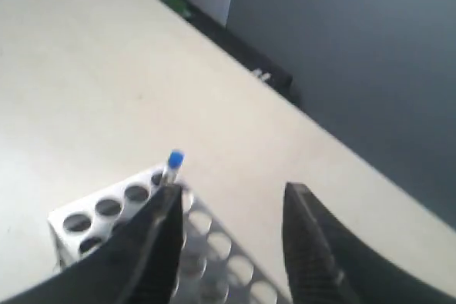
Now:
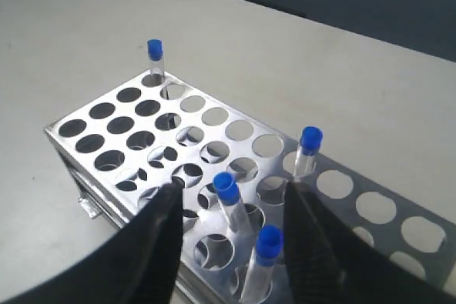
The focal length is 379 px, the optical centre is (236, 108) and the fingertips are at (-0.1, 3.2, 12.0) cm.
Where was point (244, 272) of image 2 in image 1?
out of view
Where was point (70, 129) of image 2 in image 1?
[74, 225]
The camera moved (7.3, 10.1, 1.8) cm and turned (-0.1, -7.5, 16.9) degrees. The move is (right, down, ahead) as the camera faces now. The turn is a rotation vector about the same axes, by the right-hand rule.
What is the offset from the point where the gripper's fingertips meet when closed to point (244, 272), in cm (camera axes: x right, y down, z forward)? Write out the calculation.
Same point in image 1: out of view, so can't triangulate
Depth: about 19.4 cm
Right of the camera = (x - centre x) * depth / focal length = (244 - 236) * 19.4 / 379 = 0.4 cm
Down from the camera = (y - centre y) * depth / focal length = (272 - 108) * 19.4 / 379 = 8.4 cm
Offset = (right, down, depth) - fingertips = (0.4, 8.4, 19.4) - (-0.1, 3.2, 12.0) = (0.5, 5.2, 7.4) cm
Would closing now pinch that exact spot? no
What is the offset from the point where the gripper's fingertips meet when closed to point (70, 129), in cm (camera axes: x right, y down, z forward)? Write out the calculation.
Same point in image 1: (74, 225)
Lens distortion: small
Corrected for the turn = (74, 225) rotated by (0.1, 7.5, -16.9) degrees = (168, 253)
Parallax in y = 253 - 129 = 124 px
Pixels from centre = 253 - 108 = 145 px
Depth = (focal length * move down - pixels from centre * move ahead) / parallax = (379 * 10.1 - 145 * 1.8) / 124 = (3827.9 - 261) / 124 = 3566.9 / 124 = 28.8 cm
Right of the camera = (x - centre x) * depth / focal length = (70 - 236) * 28.8 / 379 = -12.6 cm
Down from the camera = (y - centre y) * depth / focal length = (129 - 108) * 28.8 / 379 = 1.6 cm
Offset = (right, down, depth) - fingertips = (-12.6, 1.6, 28.8) - (-0.1, 3.2, 12.0) = (-12.5, -1.6, 16.8) cm
Would closing now pinch that exact spot? no
